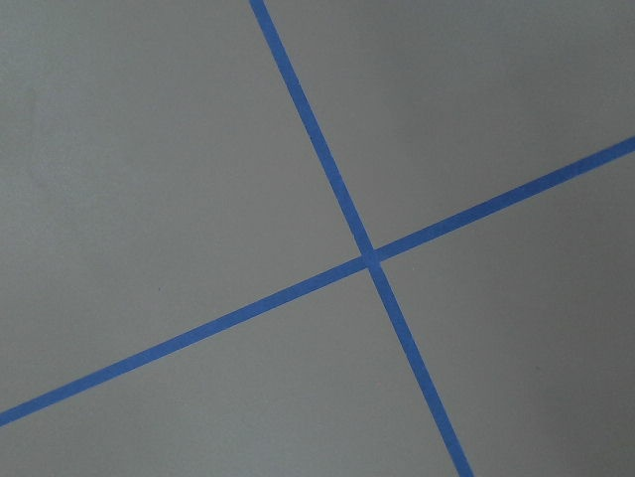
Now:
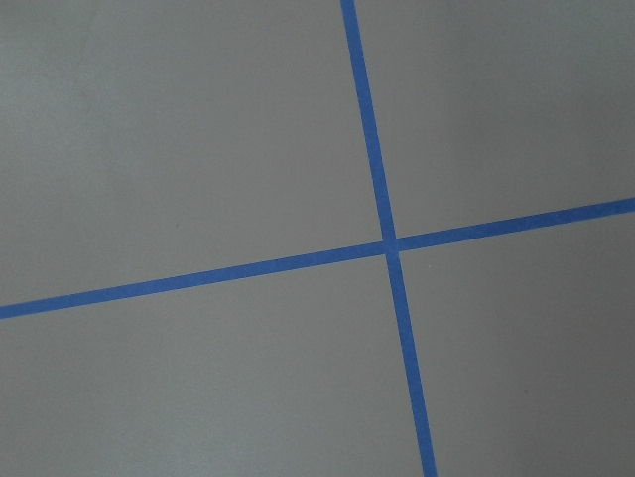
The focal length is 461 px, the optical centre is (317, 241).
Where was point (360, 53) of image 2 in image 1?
[295, 81]
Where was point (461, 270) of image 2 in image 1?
[445, 265]
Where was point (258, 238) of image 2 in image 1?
[241, 282]
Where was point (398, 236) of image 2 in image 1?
[375, 247]
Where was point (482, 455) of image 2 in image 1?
[512, 442]
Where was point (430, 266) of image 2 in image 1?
[413, 269]
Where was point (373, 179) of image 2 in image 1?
[338, 198]
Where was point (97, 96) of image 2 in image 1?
[55, 184]
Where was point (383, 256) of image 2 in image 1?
[366, 270]
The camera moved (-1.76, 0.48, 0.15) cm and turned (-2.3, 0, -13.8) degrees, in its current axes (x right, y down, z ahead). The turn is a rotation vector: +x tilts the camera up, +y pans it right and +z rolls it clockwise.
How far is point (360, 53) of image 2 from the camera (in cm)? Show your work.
In image 1: (295, 81)
Lens distortion: small
With the camera's turn undone = (295, 81) rotated by (2.3, 0, 13.8) degrees = (336, 59)
Shift in x = 336 − 360 = -24 px
Pixels from centre = 336 − 317 = 19 px
Depth = (focal length × move right − pixels from centre × move ahead) / shift = (461 × (-1.76) − 19 × 0.15) / (-24) = (-811.36 − 2.85) / (-24) = -814.21 / (-24) = 33.9 cm
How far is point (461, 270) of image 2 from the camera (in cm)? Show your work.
In image 1: (445, 265)
Lens distortion: small
With the camera's turn undone = (445, 265) rotated by (2.3, 0, 13.8) degrees = (437, 276)
Shift in x = 437 − 461 = -24 px
Pixels from centre = 437 − 317 = 120 px
Depth = (focal length × move right − pixels from centre × move ahead) / shift = (461 × (-1.76) − 120 × 0.15) / (-24) = (-811.36 − 18) / (-24) = -829.36 / (-24) = 34.6 cm
